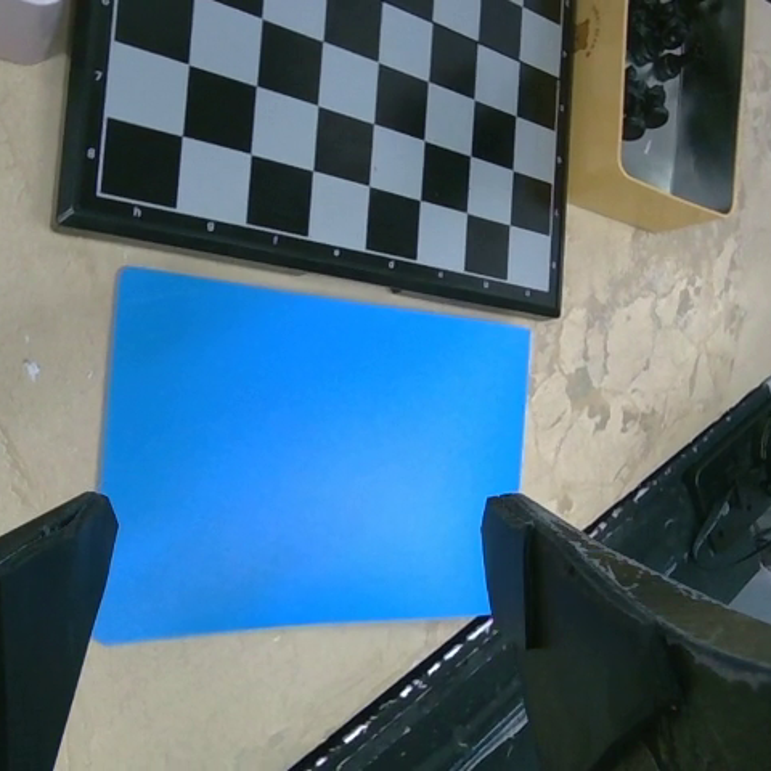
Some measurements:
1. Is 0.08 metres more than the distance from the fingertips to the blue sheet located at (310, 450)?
no
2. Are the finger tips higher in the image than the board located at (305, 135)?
no
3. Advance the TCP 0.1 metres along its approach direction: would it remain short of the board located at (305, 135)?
yes
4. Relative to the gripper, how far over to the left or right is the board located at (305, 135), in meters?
left: 0.009
